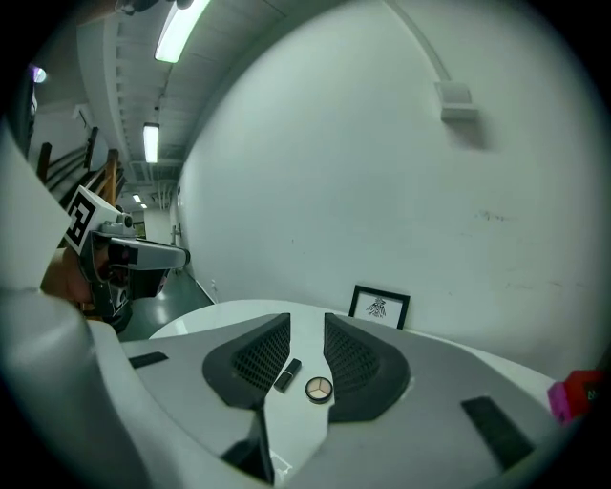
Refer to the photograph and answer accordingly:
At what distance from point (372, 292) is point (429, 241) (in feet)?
0.649

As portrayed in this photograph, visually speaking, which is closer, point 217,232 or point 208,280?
point 217,232

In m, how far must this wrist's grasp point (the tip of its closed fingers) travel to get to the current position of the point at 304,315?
0.372

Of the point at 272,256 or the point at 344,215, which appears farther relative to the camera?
the point at 272,256

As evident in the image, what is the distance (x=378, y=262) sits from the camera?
0.361 metres

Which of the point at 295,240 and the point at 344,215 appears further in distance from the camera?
the point at 295,240

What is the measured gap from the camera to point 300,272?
54.3 centimetres

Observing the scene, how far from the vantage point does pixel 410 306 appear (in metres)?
0.315

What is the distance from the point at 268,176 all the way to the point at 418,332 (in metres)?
0.765

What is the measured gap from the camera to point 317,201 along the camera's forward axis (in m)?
0.451

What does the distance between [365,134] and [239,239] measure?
794 millimetres

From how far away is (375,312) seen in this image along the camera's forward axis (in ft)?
1.155

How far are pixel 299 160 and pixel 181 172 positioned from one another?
2.948 metres

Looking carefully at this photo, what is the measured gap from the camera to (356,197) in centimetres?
37.2

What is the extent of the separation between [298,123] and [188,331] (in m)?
0.789

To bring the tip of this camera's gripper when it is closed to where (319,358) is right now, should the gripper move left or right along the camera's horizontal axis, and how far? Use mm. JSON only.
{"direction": "right", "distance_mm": 38}

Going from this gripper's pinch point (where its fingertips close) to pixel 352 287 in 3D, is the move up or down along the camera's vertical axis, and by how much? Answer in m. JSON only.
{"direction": "down", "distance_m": 0.075}

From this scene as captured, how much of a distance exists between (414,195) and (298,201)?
359mm

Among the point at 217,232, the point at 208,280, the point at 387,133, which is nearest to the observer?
the point at 387,133

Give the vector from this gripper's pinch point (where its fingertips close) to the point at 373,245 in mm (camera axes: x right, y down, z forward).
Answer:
(188, -50, 257)

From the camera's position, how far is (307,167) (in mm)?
451

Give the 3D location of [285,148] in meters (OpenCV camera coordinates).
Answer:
(-0.077, -0.371, 0.493)

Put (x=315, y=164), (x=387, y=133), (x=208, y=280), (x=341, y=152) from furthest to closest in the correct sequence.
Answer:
(x=208, y=280), (x=315, y=164), (x=341, y=152), (x=387, y=133)

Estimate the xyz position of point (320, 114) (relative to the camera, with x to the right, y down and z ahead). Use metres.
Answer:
(0.048, -0.433, 0.379)

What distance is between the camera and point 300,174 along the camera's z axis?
474 millimetres

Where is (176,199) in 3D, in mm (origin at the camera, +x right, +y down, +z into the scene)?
(-3058, -1077, 2630)

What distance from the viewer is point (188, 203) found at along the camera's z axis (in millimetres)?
1693
